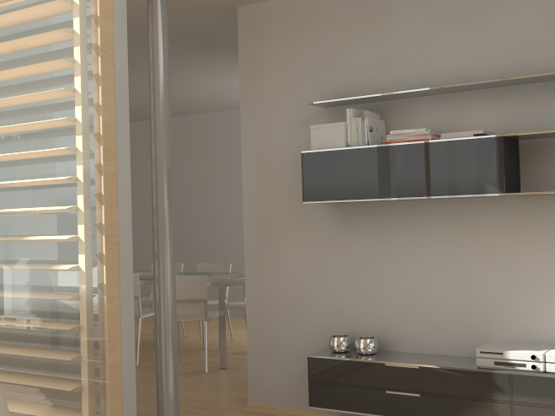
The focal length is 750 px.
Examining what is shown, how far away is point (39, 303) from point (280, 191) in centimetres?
182

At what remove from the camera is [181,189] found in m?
10.3

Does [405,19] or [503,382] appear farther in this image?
[405,19]

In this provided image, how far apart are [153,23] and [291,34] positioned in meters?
0.98

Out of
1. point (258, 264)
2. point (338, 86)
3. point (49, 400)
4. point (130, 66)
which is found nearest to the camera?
point (49, 400)

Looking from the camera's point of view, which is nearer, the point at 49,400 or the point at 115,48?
the point at 49,400

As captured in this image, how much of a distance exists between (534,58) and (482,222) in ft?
3.04

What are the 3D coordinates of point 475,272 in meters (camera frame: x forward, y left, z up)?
(4.15, -1.10, -0.36)

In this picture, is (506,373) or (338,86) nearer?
(506,373)

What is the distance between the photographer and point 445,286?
4241mm

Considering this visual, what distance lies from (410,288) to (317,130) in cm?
108

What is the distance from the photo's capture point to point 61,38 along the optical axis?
3.70 m

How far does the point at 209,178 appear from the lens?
9.99 metres

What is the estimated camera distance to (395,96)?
4.28 metres

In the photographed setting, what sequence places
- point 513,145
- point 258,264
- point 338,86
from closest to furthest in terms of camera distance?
point 513,145 → point 338,86 → point 258,264

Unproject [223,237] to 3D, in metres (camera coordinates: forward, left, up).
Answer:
(9.87, 0.71, -0.38)

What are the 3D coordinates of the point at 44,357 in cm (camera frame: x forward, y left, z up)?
(356, 110, -70)

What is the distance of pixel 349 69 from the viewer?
457 centimetres

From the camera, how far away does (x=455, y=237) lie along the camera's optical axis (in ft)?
13.8

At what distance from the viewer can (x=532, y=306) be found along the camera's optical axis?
3977 mm

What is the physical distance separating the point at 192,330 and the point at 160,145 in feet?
15.8

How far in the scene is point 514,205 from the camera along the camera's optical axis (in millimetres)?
4022

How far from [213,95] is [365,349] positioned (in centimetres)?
494
